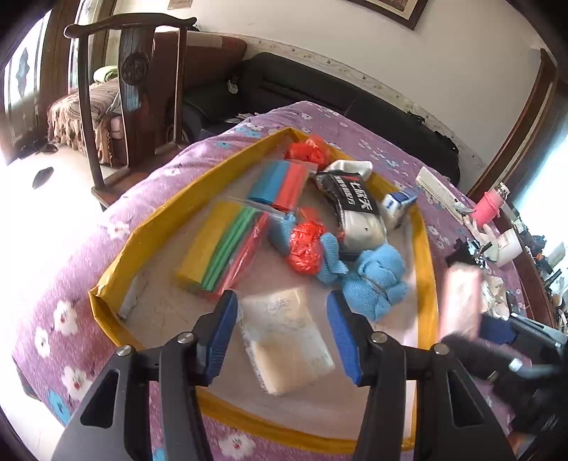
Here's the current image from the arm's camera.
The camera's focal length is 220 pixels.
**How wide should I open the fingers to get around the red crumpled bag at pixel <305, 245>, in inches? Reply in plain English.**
For the red crumpled bag at pixel <305, 245>, the width is 1.0 in.

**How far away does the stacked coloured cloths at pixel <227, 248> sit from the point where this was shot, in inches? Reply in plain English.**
In camera coordinates, the stacked coloured cloths at pixel <227, 248> has a depth of 5.8 in.

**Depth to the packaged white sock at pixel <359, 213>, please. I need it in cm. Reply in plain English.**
The distance from the camera to the packaged white sock at pixel <359, 213> is 20.4 cm.

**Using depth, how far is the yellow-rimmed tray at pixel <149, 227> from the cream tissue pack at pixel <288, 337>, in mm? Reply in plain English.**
A string stretched from the yellow-rimmed tray at pixel <149, 227> to the cream tissue pack at pixel <288, 337> would measure 111 mm.

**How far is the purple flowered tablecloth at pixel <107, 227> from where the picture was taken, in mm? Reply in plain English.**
The depth of the purple flowered tablecloth at pixel <107, 227> is 138 mm.

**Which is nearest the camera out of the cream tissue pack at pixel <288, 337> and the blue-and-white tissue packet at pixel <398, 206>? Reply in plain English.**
Between the cream tissue pack at pixel <288, 337> and the blue-and-white tissue packet at pixel <398, 206>, the one more in the foreground is the cream tissue pack.

